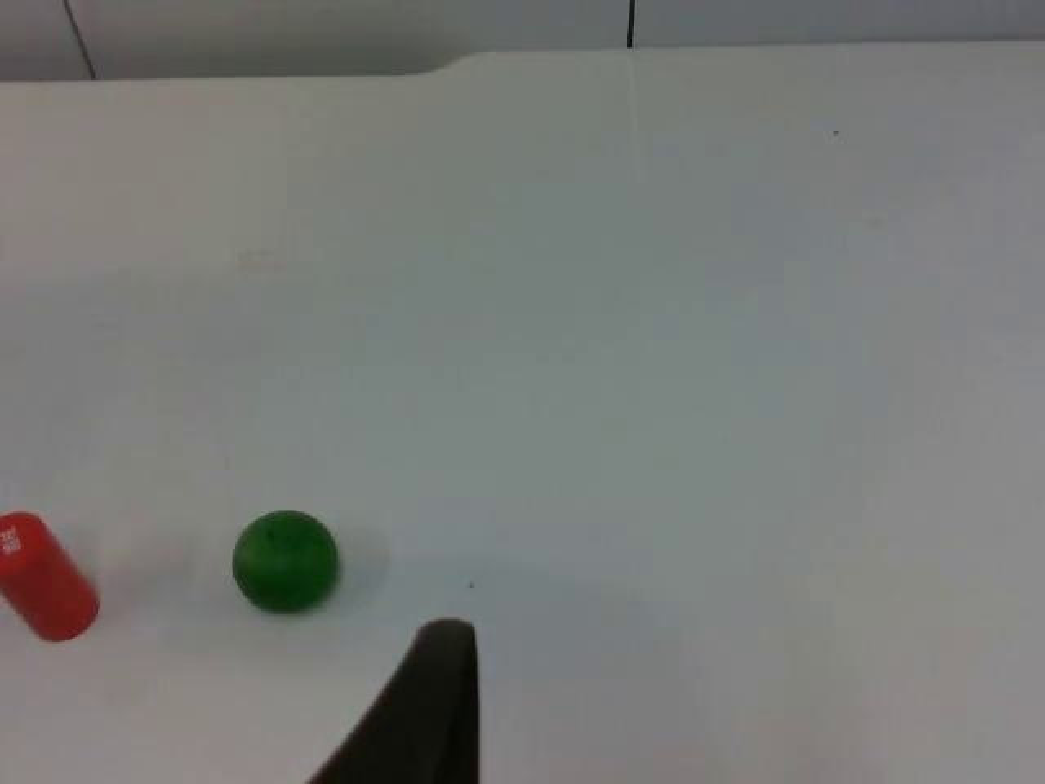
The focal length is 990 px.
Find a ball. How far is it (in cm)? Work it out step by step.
Pixel: (286, 561)
Edge pixels: (232, 561), (340, 561)
Span in the image = 340 - 232 = 108 px
Actual span ≈ 4.4 cm
Distance = focal length · actual span / span in the image = 990 · 4.4 / 108 = 40.3 cm
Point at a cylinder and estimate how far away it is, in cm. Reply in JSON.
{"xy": [44, 575], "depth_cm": 39.7}
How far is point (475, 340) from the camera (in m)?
0.54
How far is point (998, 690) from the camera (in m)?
0.41
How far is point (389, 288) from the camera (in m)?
0.57
